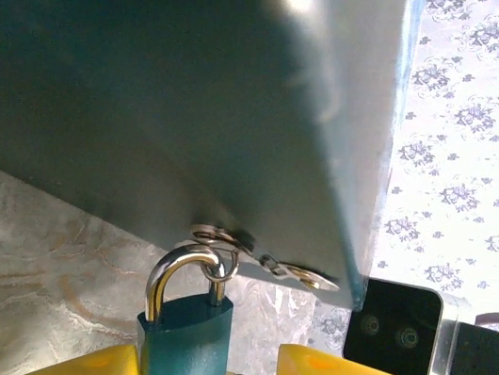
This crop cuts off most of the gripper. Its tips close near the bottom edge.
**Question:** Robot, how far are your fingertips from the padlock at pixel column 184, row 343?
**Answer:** The gap is 1.0 cm.

